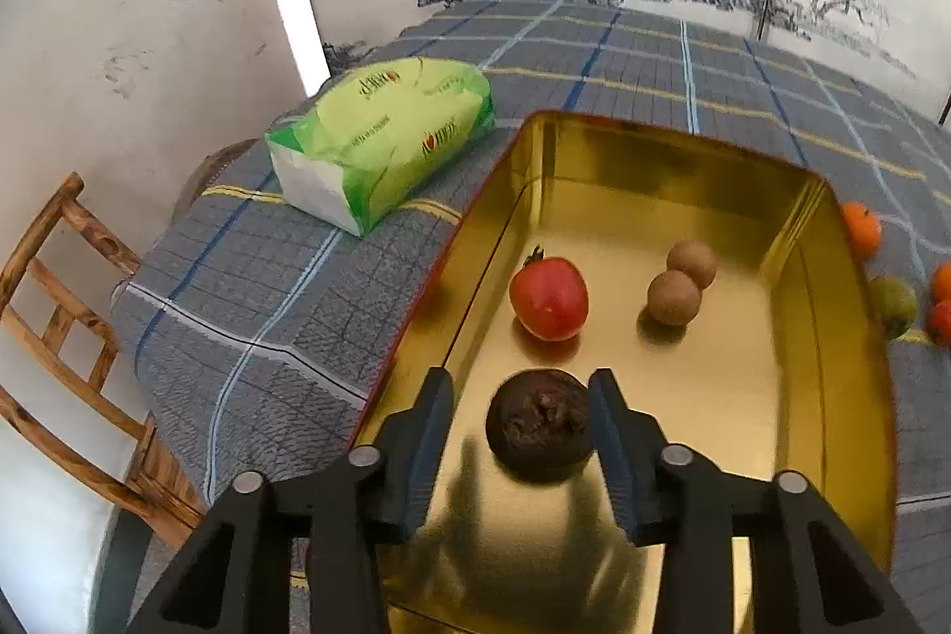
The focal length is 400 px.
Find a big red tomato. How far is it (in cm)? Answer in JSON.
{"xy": [547, 290], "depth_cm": 15.7}
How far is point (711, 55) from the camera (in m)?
0.415
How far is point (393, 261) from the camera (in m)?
0.196
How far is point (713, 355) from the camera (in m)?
0.168
